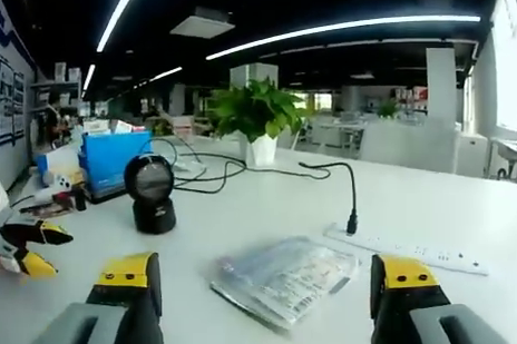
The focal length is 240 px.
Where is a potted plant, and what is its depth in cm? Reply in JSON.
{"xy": [256, 109], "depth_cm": 79.2}
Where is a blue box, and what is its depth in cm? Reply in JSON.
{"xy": [106, 156], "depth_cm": 56.0}
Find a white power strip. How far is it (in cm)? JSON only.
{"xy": [450, 259], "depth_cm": 25.3}
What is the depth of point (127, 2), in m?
2.40
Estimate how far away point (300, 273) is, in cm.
25.8
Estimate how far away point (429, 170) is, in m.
0.80
